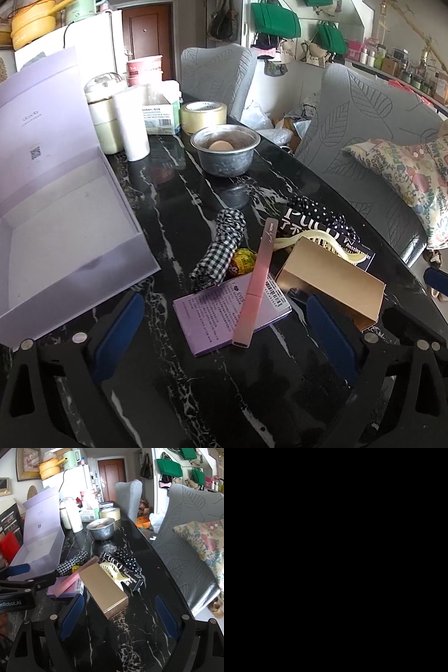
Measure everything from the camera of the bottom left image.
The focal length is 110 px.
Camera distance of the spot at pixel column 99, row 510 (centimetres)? approximately 50.0 cm
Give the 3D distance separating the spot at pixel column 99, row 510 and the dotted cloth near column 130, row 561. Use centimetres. approximately 39.1 cm
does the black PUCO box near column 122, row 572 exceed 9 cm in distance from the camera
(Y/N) Y
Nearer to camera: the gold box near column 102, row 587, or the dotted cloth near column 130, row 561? the gold box
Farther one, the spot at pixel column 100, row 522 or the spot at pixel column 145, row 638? the spot at pixel column 100, row 522
